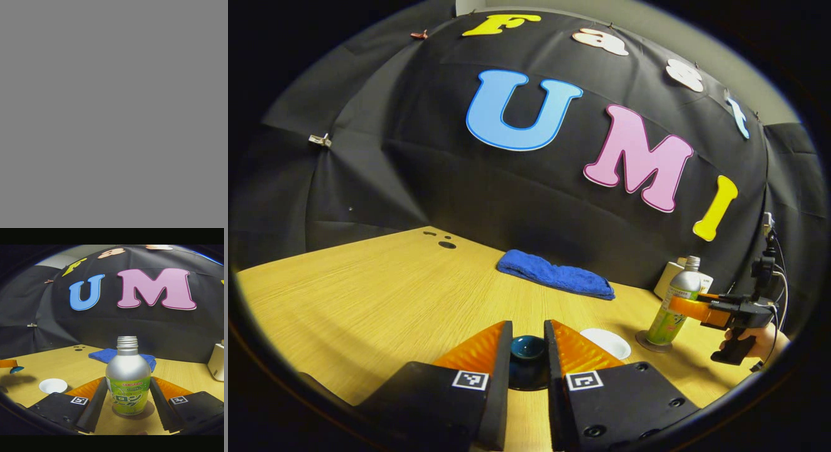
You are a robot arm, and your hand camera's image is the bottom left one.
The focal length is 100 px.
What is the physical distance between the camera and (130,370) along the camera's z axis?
0.112 meters

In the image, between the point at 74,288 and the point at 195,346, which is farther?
the point at 74,288

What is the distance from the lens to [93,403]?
7.8 cm

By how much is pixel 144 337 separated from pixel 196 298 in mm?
391

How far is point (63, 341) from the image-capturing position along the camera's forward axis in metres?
0.849

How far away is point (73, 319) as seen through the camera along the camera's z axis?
2.580 ft

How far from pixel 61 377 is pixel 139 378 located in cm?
29.6

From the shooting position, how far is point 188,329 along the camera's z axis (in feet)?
1.357

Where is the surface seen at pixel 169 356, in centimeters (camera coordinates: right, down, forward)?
(31.3, 9.8, 49.0)

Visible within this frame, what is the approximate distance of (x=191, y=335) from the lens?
0.410 meters

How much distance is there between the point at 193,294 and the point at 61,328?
977 mm

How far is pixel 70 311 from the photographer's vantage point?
2.555ft

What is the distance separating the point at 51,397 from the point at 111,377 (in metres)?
0.078

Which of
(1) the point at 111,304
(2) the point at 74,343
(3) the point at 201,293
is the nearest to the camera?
(3) the point at 201,293

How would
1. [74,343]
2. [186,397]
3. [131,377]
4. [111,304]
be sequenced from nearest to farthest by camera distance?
1. [186,397]
2. [131,377]
3. [111,304]
4. [74,343]

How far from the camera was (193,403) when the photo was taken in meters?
0.047

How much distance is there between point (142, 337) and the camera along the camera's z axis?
1.814 ft

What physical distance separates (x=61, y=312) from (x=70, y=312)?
0.086 metres

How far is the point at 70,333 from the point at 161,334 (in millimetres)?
705

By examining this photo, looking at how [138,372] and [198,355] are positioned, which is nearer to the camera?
[138,372]

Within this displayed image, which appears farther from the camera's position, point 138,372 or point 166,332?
point 166,332

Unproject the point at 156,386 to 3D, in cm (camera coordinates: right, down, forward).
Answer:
(5.3, 6.5, 10.4)

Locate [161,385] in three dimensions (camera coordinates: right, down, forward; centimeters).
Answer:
(6.1, 6.4, 10.6)
